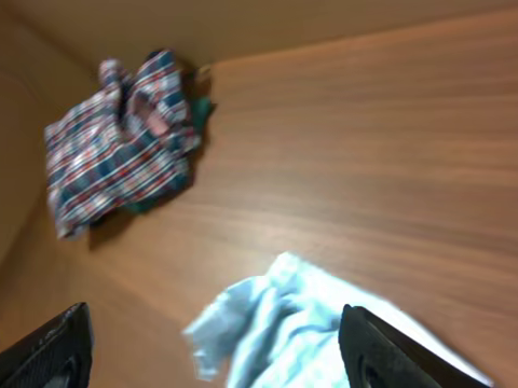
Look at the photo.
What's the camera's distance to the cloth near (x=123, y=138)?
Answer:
Looks like 0.466 metres.
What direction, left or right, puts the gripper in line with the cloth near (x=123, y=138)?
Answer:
My answer: left.
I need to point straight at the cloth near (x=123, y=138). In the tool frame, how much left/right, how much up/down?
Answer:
The gripper should go 0.137 metres to the left and 0.056 metres down.
